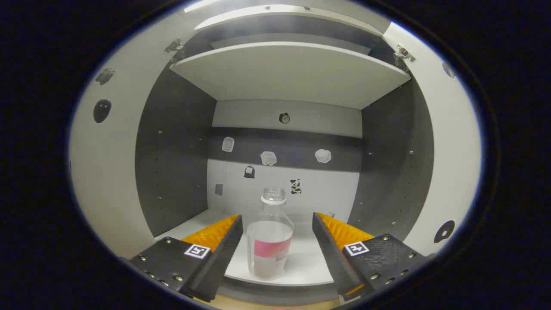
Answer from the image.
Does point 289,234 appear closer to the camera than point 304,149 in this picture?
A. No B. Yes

B. Yes

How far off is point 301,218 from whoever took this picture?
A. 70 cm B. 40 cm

B. 40 cm

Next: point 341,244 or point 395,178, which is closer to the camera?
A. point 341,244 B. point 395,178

A. point 341,244

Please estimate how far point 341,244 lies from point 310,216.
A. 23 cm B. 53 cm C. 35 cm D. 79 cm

C. 35 cm

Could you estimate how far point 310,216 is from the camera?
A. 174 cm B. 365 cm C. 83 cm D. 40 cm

D. 40 cm

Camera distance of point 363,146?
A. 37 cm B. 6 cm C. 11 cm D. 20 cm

A. 37 cm

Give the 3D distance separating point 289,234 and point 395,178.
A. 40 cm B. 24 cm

B. 24 cm

